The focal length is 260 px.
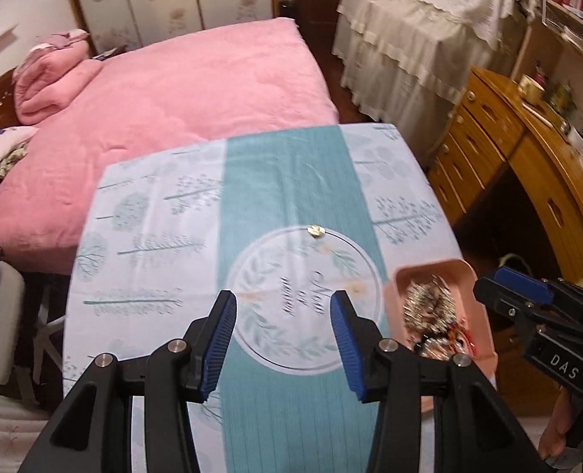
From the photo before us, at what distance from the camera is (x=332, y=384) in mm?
268

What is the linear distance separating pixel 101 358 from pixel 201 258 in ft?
0.96

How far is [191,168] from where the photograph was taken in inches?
17.36

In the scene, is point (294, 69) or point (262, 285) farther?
point (294, 69)

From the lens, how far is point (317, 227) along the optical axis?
1.218 feet

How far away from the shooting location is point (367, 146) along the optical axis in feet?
1.51

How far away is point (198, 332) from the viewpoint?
0.09m

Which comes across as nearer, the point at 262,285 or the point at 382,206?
the point at 262,285

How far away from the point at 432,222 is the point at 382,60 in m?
1.21

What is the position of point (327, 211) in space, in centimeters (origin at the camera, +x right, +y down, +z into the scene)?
(5.4, -3.8, 38.7)

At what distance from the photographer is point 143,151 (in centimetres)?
66.7

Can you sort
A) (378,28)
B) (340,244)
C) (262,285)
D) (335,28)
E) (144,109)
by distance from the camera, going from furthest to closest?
(335,28), (378,28), (144,109), (340,244), (262,285)

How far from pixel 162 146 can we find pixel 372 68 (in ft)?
4.08

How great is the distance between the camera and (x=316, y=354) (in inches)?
11.30

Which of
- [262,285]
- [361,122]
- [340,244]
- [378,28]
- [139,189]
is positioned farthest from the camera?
[361,122]

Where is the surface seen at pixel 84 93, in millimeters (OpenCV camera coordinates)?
(-1325, -906, 1050)

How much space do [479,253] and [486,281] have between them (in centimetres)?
122.1

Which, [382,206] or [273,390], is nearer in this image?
[273,390]

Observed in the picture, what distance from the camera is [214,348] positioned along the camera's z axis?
0.281 ft

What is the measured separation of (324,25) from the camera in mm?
2344

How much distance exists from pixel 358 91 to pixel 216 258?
156.9 cm

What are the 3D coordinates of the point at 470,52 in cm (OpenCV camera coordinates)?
(75.0, -74.4, 65.3)

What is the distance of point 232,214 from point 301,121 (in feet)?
1.44
